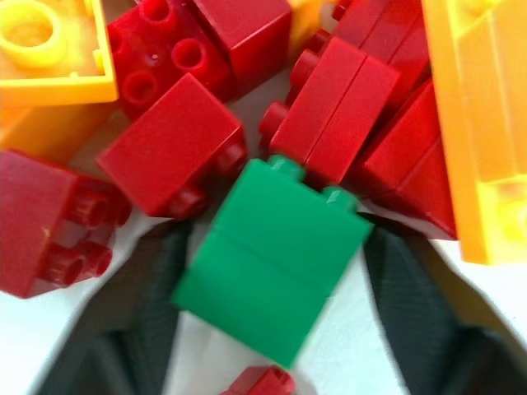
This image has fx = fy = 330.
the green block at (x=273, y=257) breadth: 3.2 centimetres
